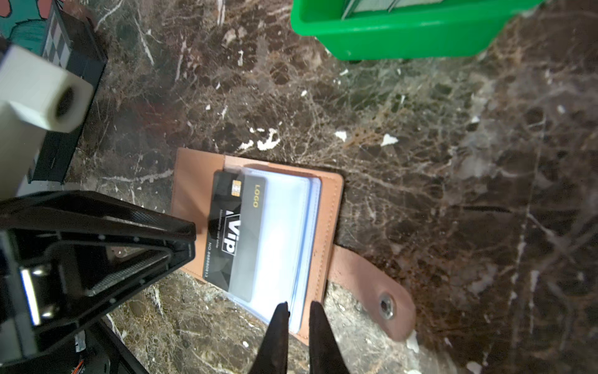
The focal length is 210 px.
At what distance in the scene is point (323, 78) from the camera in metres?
0.139

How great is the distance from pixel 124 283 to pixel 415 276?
167mm

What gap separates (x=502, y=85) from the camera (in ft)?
0.316

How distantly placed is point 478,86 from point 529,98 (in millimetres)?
20

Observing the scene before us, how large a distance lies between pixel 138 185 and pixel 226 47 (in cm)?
18.4

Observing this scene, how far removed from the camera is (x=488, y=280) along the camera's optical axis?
0.096 m

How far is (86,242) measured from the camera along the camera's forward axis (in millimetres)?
106

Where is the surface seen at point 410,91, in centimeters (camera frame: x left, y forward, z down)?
(-6.2, 11.4, -5.2)

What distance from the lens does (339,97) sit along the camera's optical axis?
0.133 m

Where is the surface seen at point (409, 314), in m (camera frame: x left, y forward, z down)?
(-0.060, 0.111, 0.060)

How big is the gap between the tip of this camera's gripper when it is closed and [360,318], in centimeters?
5.1

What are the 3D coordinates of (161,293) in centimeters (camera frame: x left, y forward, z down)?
(14.5, 22.4, 9.9)

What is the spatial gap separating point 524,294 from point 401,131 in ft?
0.286

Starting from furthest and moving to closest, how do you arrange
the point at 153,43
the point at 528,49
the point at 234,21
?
the point at 153,43 > the point at 234,21 > the point at 528,49

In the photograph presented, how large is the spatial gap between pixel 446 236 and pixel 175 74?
0.889 feet

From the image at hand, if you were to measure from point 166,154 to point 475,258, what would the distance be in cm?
26.6

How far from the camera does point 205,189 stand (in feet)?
0.590

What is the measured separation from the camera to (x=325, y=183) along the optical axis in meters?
0.132

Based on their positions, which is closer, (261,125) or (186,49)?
(261,125)

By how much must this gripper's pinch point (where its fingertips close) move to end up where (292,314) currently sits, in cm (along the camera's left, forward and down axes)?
(0.2, 4.1, 2.2)

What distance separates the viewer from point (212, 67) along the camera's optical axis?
193 mm

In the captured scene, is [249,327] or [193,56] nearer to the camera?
[249,327]

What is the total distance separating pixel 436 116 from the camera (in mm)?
108

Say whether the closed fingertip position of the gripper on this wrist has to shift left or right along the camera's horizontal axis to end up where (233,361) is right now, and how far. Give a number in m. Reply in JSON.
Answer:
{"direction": "left", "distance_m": 0.051}

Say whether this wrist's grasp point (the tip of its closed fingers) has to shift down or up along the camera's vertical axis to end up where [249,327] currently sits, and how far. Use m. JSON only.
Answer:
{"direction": "down", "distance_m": 0.047}

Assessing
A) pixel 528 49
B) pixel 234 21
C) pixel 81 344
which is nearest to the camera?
pixel 528 49
